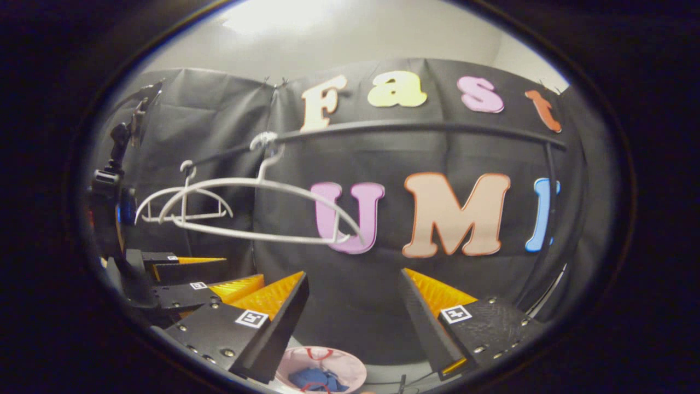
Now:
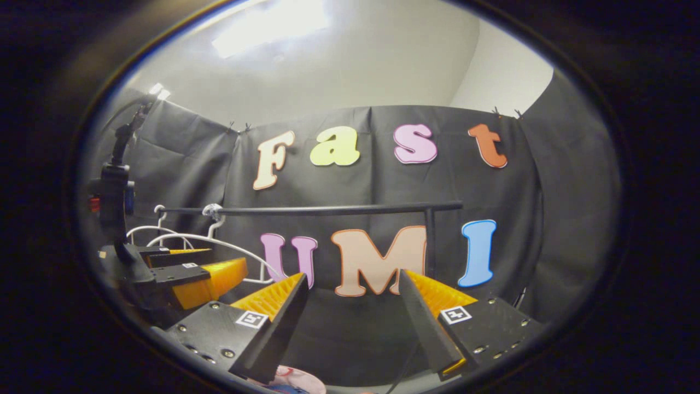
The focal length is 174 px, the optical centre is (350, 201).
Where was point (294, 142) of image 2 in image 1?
[346, 86]
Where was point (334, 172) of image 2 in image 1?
[399, 113]
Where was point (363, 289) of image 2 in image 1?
[435, 247]
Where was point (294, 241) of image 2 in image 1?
[355, 189]
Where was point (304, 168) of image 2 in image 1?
[362, 110]
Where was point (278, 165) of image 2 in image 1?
[329, 108]
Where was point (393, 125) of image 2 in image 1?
[454, 75]
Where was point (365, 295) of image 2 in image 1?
[436, 255]
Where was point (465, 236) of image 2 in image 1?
[536, 193]
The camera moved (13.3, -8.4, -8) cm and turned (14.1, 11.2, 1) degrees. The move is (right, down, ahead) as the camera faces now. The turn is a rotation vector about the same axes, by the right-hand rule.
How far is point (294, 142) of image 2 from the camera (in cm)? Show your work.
Match in image 1: (346, 86)
Lens distortion: too large to triangulate
Depth ≈ 89.0 cm
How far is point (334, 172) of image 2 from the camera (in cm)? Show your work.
Match in image 1: (399, 113)
Lens distortion: too large to triangulate
Depth ≈ 76.0 cm
